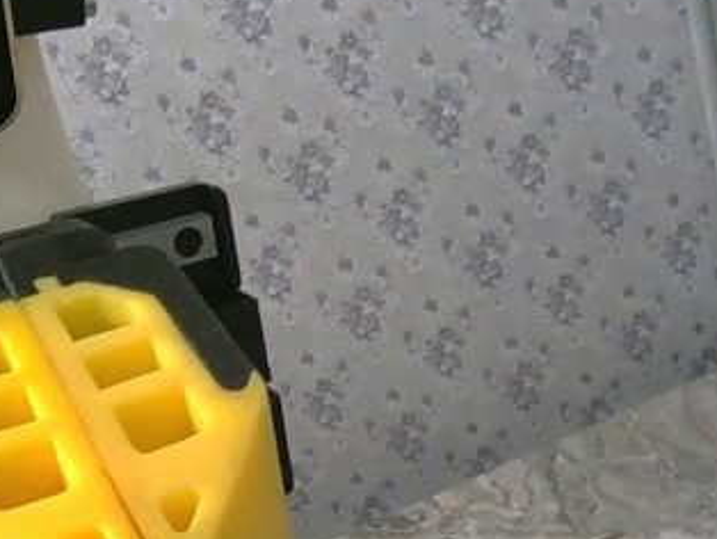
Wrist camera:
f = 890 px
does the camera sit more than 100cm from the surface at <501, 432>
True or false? false
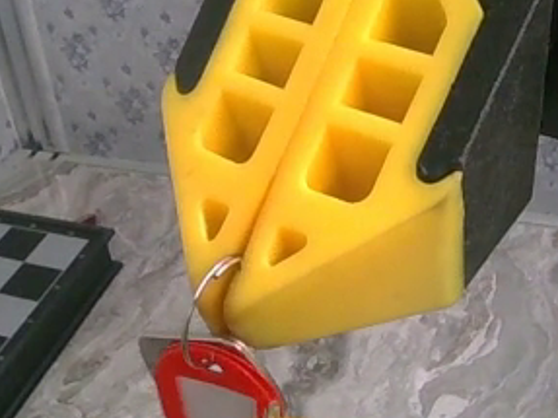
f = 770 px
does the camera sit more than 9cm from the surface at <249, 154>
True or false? true
